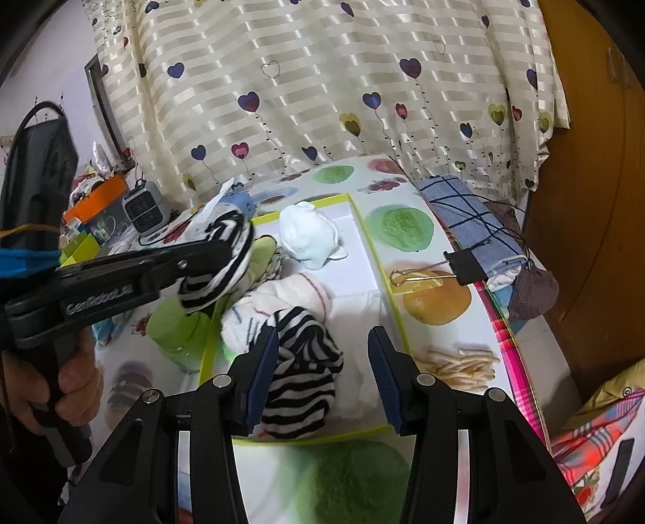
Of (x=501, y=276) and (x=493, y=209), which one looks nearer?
(x=501, y=276)

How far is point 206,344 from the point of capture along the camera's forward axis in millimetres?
188

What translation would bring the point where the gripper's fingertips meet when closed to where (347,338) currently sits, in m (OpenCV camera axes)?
(0.018, 0.012, 0.042)

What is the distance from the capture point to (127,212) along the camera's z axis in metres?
0.505

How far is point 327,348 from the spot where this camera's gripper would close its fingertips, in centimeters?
1.5

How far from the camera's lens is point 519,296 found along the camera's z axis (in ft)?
1.525

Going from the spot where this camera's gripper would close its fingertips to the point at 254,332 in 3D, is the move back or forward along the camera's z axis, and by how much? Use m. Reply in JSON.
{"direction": "forward", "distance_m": 0.024}

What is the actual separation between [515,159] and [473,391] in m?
0.849

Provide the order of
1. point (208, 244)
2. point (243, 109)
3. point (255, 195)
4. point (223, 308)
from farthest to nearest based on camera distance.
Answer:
point (243, 109) → point (255, 195) → point (223, 308) → point (208, 244)

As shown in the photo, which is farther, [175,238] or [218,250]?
[175,238]

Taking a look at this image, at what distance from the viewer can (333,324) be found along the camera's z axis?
18.3 centimetres

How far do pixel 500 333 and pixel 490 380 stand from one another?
0.043m

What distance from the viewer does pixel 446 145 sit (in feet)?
2.016

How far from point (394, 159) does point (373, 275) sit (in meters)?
0.514

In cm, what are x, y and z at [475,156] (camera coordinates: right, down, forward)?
(48.4, -35.8, 60.9)

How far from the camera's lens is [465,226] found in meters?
0.532

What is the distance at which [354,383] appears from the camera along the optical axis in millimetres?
142

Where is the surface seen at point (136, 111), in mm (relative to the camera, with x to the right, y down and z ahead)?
(-526, -453, 445)

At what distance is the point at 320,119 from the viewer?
0.584m

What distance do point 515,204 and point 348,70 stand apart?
74.5cm

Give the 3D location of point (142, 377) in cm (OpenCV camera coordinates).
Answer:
(-20.4, 12.3, 21.1)

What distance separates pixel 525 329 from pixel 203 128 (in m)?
1.254

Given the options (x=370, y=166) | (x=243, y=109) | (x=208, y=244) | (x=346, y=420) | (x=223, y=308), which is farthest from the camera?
(x=243, y=109)

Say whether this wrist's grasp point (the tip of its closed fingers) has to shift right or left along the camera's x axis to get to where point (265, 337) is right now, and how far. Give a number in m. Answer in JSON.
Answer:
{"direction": "left", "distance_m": 0.026}

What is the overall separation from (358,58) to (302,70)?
14.8 cm

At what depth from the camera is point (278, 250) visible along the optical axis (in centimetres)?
26.9

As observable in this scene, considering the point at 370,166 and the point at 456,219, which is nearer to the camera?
the point at 370,166
